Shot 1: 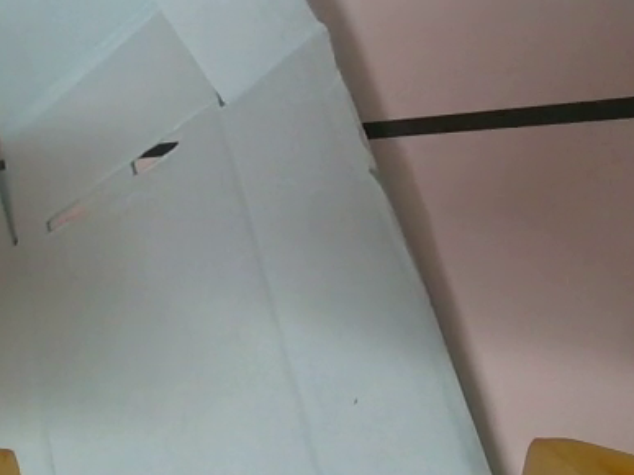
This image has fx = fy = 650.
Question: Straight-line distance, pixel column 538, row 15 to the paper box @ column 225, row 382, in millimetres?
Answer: 113 mm

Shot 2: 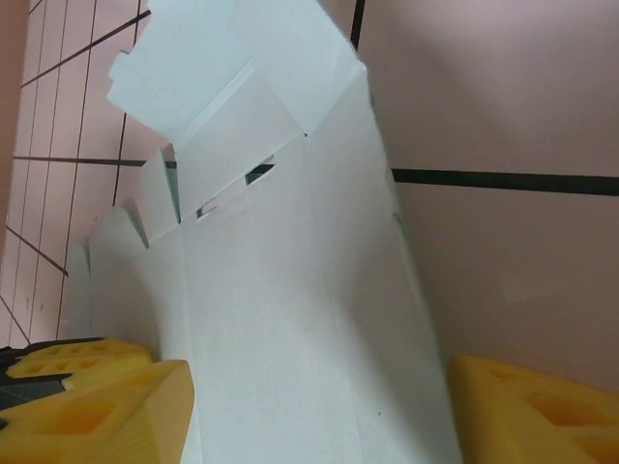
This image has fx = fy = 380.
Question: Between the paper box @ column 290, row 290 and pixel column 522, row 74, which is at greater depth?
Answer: The paper box @ column 290, row 290

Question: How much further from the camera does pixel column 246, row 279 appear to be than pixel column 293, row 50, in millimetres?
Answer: 26 mm

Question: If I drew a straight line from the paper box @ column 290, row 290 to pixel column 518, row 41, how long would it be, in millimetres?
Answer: 101 mm

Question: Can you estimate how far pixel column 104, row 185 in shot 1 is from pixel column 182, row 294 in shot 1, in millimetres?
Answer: 50 mm

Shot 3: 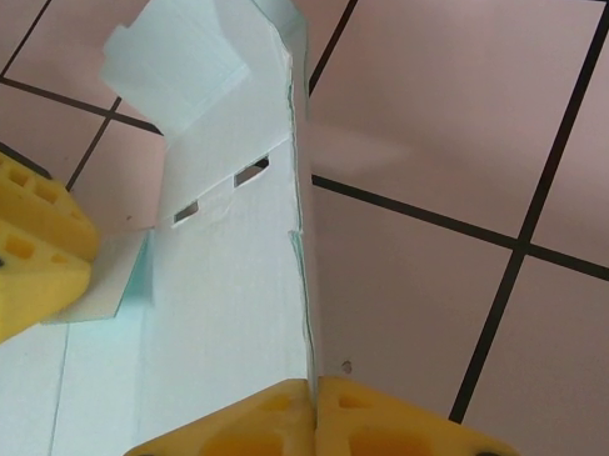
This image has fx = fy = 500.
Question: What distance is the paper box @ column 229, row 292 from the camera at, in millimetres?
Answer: 165 mm

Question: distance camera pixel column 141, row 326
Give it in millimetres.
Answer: 195 mm

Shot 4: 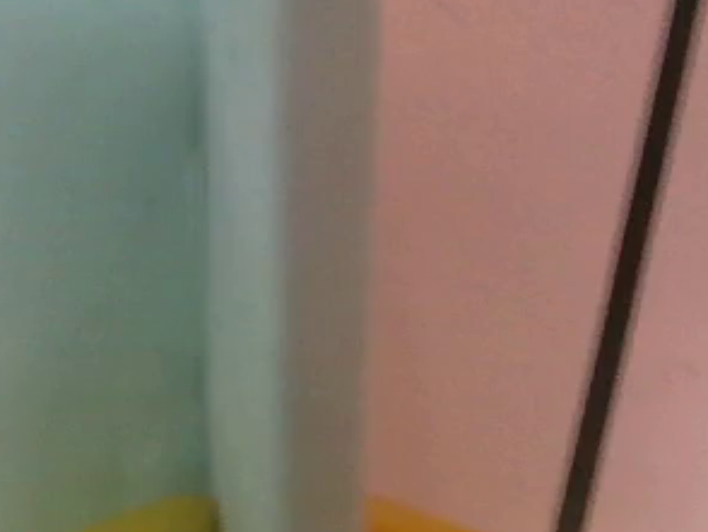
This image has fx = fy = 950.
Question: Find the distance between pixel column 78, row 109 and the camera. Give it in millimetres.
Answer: 89 mm

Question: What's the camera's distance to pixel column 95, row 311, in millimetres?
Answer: 92 mm

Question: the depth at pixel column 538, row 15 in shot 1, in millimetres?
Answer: 136 mm

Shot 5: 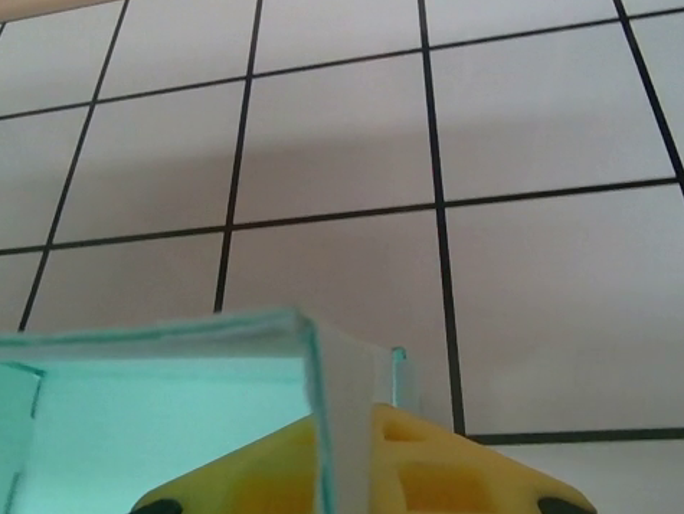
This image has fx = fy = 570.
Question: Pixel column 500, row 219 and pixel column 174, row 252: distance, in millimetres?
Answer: 151 mm

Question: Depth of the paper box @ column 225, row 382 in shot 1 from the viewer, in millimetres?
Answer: 168 mm

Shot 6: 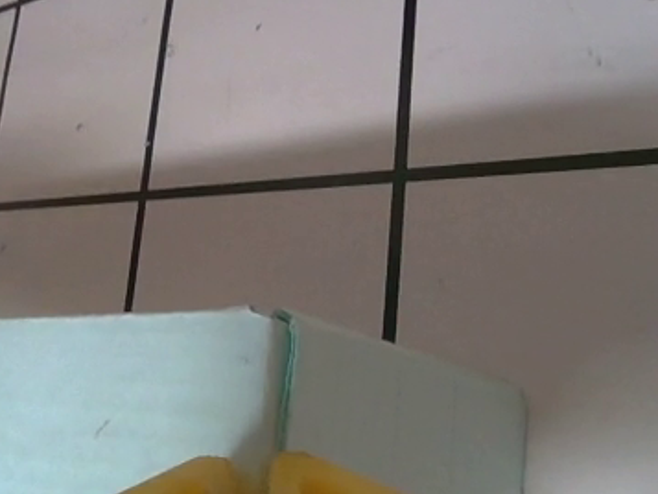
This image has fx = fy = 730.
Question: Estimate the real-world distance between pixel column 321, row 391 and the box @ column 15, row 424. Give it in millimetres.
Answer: 54 mm

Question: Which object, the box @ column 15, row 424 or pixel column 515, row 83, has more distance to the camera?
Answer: Pixel column 515, row 83

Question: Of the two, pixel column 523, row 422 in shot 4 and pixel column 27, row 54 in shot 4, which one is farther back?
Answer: Pixel column 523, row 422 in shot 4

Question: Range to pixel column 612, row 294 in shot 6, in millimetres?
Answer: 176 mm

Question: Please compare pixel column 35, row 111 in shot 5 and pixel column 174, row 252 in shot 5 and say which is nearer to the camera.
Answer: Pixel column 174, row 252 in shot 5

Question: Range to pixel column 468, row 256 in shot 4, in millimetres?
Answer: 103 mm

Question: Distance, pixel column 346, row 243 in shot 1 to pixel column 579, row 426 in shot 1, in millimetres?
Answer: 61 mm

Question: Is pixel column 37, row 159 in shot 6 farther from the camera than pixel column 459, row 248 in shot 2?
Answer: Yes

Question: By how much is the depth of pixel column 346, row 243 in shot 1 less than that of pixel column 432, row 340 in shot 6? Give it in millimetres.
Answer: 41 mm

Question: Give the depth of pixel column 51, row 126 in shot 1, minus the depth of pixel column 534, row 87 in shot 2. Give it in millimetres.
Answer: 129 mm

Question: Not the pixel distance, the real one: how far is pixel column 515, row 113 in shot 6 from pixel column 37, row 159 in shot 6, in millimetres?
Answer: 196 mm

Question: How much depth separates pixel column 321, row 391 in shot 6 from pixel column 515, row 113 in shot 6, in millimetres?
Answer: 92 mm

